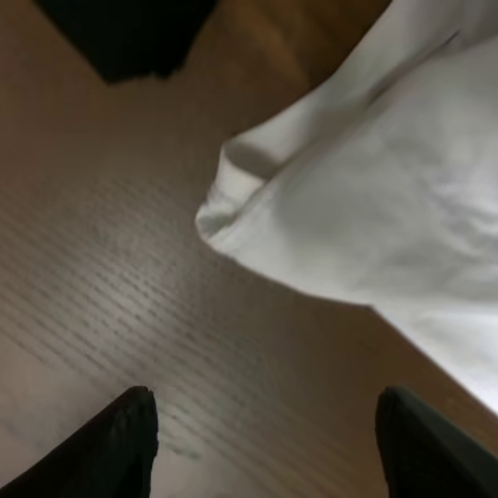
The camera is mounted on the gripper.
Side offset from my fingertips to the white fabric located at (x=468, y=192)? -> Maybe 0.091 meters right.
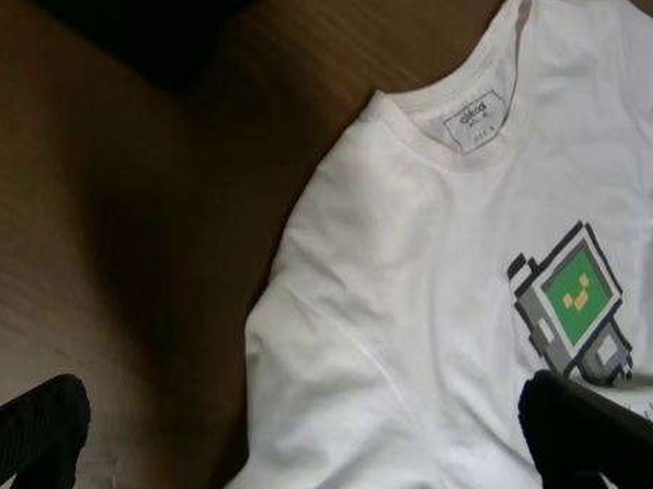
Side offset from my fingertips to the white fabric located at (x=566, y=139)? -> Maybe 0.214 meters right.
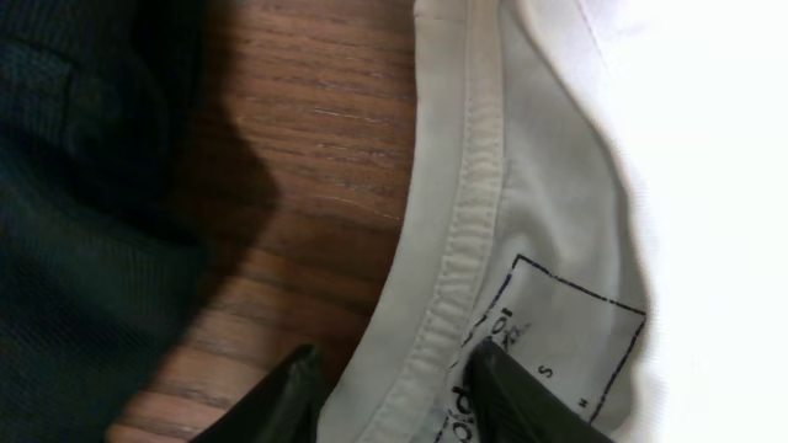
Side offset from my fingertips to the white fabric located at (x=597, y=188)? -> Maybe 0.050 meters right.
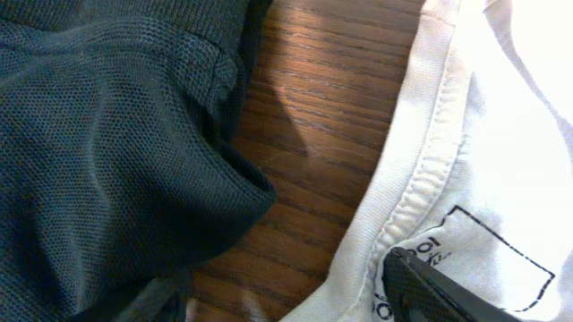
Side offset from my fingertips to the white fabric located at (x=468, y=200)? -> Maybe 0.060 meters right.
